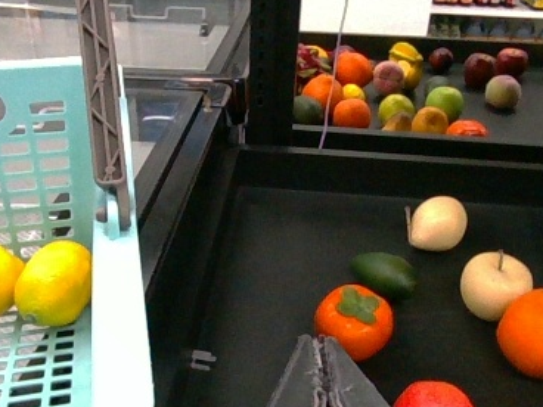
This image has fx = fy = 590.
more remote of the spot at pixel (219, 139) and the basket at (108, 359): The spot at pixel (219, 139).
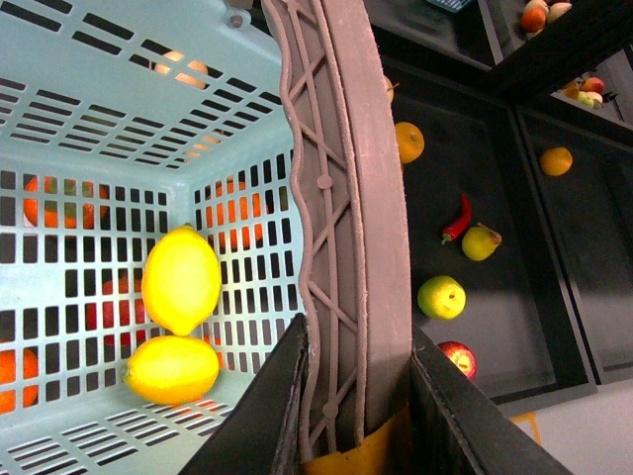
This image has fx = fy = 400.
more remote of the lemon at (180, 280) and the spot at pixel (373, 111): The lemon at (180, 280).
